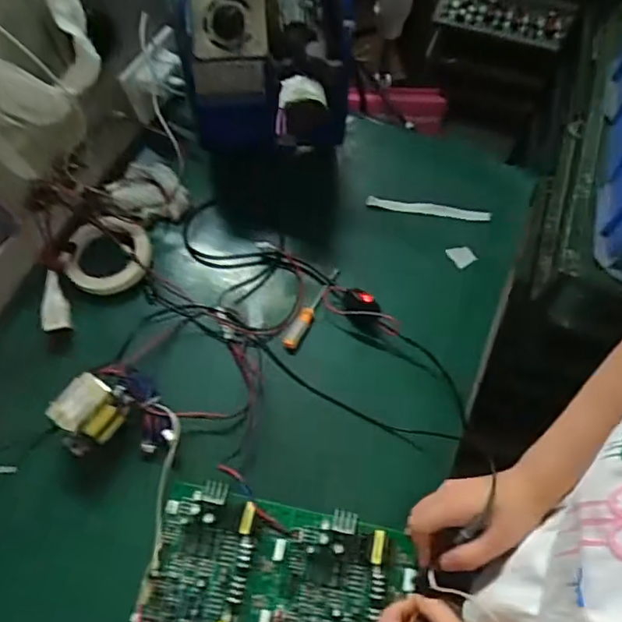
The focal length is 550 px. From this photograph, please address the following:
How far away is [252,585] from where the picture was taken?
0.54 metres

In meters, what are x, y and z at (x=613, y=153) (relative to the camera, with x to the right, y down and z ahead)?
(0.391, -0.204, 0.713)

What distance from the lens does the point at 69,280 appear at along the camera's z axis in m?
0.64

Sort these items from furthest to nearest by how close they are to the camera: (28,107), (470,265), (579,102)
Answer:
(579,102) > (470,265) > (28,107)

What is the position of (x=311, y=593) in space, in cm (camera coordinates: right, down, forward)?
(0.0, 27.5, 53.6)

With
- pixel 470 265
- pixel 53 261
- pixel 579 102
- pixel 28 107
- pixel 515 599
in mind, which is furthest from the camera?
pixel 579 102

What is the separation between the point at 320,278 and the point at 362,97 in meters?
0.51

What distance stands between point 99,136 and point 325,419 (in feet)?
1.43

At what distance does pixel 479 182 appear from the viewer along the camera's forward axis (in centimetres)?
82.4

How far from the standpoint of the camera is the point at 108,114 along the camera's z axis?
653 millimetres

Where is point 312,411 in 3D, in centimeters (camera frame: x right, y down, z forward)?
(0.1, 11.4, 62.7)

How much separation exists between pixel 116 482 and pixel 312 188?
1.413ft

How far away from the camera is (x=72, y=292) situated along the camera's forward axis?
2.094 feet

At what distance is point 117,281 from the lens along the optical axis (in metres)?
0.66

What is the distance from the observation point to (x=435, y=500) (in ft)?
1.72

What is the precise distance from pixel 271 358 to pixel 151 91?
359mm

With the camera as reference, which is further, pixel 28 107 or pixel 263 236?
pixel 263 236

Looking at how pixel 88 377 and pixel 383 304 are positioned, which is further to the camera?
pixel 383 304

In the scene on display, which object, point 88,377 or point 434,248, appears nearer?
point 88,377

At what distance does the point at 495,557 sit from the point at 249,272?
1.324ft

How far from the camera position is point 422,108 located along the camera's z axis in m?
1.06

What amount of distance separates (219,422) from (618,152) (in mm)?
597

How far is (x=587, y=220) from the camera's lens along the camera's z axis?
0.69 meters
